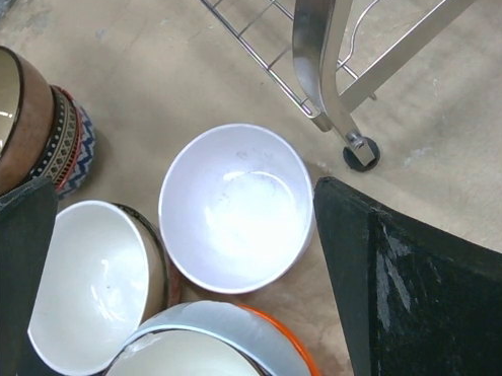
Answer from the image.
What's the distance from the claw tips to the white bowl at (236, 191)? Round it. Answer: Roughly 19 cm.
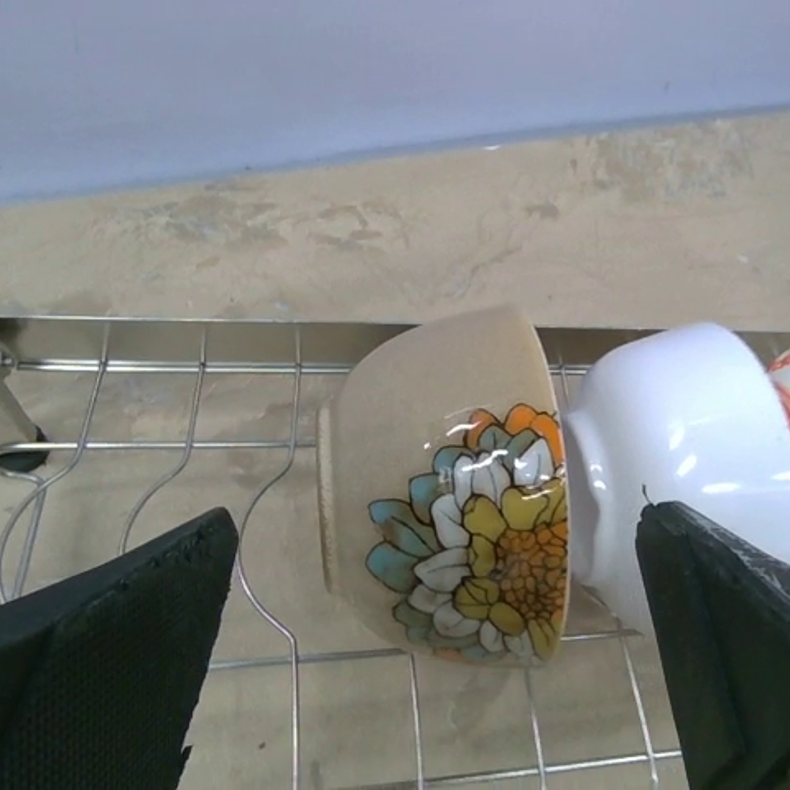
What's the distance from the claw tips to the white bowl at (677, 428)? Round it. Answer: Roughly 8 cm.
